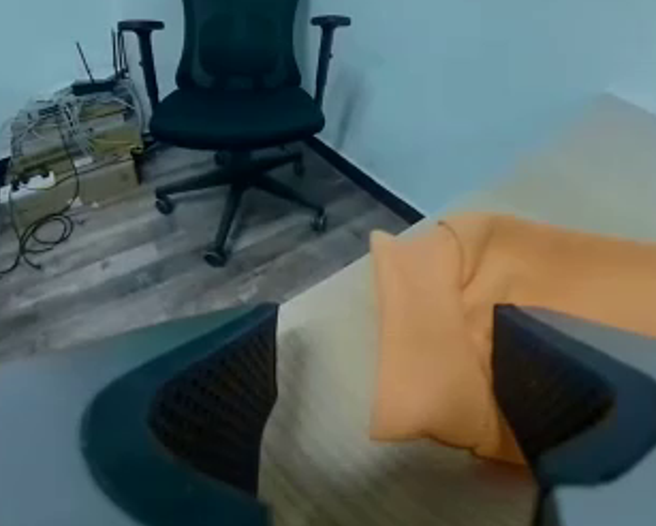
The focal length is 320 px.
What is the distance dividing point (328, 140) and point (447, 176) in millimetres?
665

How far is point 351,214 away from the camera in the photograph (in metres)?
1.280

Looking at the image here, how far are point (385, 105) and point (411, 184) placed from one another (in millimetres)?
321

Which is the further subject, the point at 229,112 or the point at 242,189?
the point at 242,189

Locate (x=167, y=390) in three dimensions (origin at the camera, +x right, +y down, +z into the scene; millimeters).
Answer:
(-29, 24, 59)

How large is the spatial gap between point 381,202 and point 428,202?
0.241m

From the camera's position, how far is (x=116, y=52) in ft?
3.499

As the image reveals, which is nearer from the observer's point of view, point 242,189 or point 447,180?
point 447,180

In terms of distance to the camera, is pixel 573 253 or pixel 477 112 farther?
pixel 477 112

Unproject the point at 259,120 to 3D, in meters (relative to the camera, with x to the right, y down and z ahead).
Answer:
(-0.206, -0.391, 0.859)

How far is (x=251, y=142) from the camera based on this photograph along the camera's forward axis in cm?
82.8

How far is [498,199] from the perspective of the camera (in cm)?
19.7

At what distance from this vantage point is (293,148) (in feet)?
5.066

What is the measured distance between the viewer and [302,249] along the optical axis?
1147 mm

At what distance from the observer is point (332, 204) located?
1.311 m

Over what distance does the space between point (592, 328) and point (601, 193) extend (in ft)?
0.764

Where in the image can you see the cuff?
[434,358]

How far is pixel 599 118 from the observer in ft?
1.167
